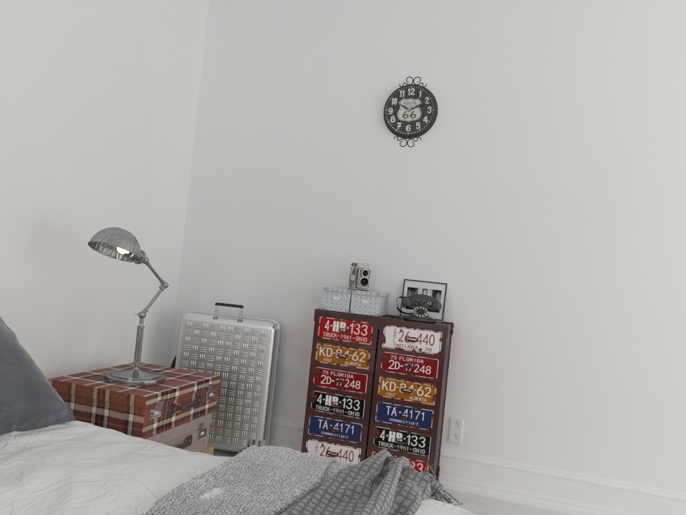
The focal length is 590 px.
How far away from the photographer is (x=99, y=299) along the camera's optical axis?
3219 millimetres

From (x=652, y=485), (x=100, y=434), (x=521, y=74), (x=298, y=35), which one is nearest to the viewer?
(x=100, y=434)

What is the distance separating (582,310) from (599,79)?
1269 mm

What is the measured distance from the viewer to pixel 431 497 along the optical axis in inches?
68.8

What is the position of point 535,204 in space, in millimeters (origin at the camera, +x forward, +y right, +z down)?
(3327, 1079, -295)

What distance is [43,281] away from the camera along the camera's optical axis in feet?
9.28

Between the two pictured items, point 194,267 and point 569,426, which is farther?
point 194,267

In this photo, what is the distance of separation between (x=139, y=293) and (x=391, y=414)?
1.65 m

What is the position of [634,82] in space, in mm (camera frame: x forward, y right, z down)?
(3214, 1575, -944)

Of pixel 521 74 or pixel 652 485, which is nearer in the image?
pixel 652 485

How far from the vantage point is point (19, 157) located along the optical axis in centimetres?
263

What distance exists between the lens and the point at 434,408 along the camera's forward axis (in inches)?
124

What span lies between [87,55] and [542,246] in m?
2.59

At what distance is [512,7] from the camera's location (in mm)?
3418

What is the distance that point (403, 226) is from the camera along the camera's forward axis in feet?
11.6

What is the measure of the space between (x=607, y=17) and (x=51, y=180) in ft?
9.94

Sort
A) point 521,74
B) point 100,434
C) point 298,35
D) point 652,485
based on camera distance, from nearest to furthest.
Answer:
point 100,434 < point 652,485 < point 521,74 < point 298,35

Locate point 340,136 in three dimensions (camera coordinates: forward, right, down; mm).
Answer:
(3677, -15, -748)

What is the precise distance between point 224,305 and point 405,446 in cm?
131

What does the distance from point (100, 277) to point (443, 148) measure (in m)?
2.06

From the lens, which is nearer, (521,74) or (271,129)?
(521,74)

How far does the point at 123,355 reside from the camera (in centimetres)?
346

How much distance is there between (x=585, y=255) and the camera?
3.24m
